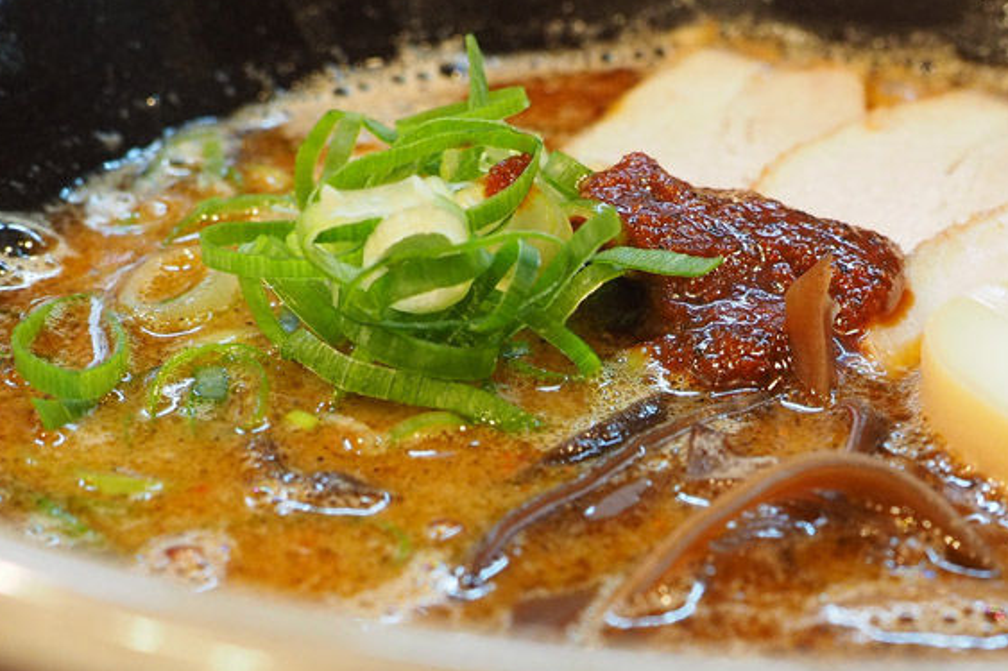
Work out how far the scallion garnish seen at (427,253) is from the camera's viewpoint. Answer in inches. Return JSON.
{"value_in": 8}
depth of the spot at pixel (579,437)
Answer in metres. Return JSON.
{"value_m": 0.22}
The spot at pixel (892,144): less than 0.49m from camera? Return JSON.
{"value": true}
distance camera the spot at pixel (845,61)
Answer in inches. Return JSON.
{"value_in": 12}
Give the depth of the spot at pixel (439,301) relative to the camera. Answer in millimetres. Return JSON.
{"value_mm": 217}
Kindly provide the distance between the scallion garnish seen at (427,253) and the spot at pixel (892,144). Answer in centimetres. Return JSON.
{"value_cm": 8}
